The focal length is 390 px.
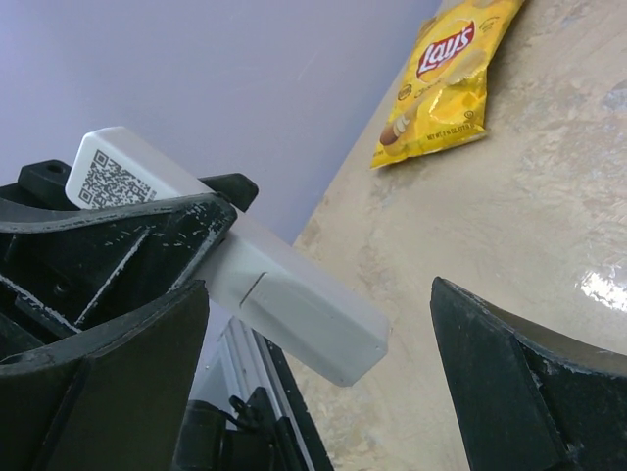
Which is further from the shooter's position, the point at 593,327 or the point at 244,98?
the point at 244,98

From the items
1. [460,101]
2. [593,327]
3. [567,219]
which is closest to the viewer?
[593,327]

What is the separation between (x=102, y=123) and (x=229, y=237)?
0.462 m

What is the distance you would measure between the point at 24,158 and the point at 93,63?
0.495 ft

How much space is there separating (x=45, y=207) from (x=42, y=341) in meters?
0.070

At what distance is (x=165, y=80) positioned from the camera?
0.511 meters

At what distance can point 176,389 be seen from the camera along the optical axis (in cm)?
11.7

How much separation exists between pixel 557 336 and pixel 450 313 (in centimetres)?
3.7

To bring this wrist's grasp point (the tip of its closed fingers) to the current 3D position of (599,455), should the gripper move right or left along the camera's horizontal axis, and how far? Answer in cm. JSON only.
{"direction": "right", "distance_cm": 4.7}

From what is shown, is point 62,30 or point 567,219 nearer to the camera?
point 567,219

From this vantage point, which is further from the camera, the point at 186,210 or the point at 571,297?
the point at 571,297

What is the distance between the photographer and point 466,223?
0.374 meters

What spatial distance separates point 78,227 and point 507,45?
1.511ft

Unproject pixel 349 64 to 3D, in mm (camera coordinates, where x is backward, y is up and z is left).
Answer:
(-587, 271, -43)

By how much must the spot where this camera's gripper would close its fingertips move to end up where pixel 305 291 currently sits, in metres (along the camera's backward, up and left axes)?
(-0.006, -0.002, 0.005)

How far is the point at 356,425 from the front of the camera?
38.5cm

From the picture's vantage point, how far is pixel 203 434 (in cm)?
39.0

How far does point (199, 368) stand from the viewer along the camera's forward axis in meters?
0.722

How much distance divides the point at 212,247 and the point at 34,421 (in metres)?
0.091

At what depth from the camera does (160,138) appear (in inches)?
21.14

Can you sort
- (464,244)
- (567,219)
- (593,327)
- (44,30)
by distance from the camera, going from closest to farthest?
(593,327)
(567,219)
(464,244)
(44,30)

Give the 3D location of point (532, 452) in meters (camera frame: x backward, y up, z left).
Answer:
(-0.077, -0.043, -0.043)

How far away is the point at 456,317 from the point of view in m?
0.119

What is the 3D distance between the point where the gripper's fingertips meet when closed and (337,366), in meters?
0.041

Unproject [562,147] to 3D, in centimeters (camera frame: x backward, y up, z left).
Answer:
(-32.4, 8.0, -20.5)

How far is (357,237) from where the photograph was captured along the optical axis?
0.509 metres

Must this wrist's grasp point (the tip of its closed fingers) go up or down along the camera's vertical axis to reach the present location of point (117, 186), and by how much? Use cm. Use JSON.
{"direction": "up", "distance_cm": 3.9}
